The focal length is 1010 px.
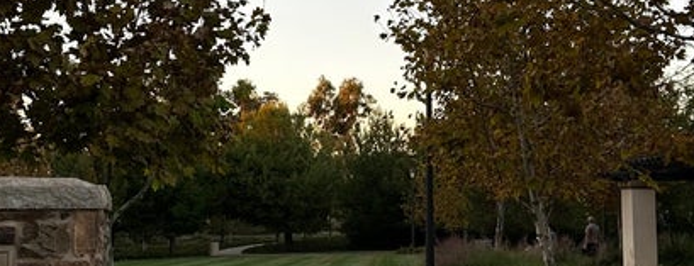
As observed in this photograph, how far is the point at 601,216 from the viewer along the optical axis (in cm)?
3836

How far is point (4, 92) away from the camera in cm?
988

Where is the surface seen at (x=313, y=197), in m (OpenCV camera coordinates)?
(-1.91, 3.64, 56.74)

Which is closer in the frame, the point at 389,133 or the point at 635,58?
the point at 635,58

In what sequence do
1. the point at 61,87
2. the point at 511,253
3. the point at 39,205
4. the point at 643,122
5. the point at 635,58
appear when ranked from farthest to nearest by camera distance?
the point at 511,253 > the point at 643,122 > the point at 635,58 > the point at 61,87 > the point at 39,205

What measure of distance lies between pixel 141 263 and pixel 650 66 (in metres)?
35.6

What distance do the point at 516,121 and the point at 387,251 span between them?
38.3 m

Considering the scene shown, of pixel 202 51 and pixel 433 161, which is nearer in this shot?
pixel 202 51

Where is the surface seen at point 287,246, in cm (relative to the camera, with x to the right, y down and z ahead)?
(-336, 644, 5698)

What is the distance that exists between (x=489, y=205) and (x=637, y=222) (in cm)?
1966

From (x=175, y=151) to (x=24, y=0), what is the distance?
2.07m

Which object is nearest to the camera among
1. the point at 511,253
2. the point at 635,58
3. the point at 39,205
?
the point at 39,205

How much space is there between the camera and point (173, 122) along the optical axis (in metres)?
9.80

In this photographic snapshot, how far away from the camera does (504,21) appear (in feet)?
37.8

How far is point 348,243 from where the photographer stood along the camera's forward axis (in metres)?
59.4

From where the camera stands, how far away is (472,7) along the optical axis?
1682 centimetres

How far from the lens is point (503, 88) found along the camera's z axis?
58.5 ft

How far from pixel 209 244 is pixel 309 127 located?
49.6 feet

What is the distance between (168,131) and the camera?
33.0ft

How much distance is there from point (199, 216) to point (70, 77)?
47.9 meters

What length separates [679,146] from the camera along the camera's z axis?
475 inches

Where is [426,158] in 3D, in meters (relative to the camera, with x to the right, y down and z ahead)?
(1.64, 0.52, 20.68)

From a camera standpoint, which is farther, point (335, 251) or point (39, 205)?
point (335, 251)
